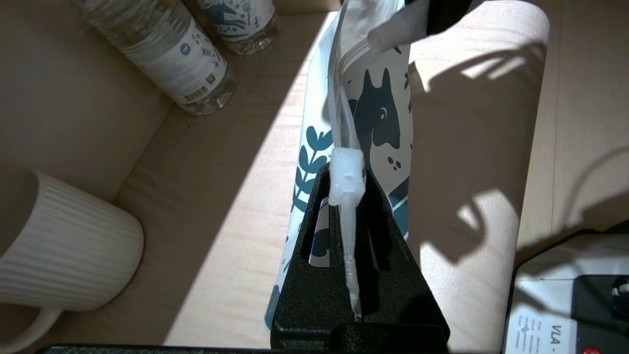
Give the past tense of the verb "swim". swam
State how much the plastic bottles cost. I can't tell the price of the bottles from a photo.
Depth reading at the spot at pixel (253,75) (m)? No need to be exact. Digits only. 0.35
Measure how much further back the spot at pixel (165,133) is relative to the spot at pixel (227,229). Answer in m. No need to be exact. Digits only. 0.09
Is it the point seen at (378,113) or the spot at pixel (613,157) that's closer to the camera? point seen at (378,113)
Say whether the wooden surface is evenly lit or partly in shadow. partly in shadow
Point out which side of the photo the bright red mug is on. the mug is white, on the left
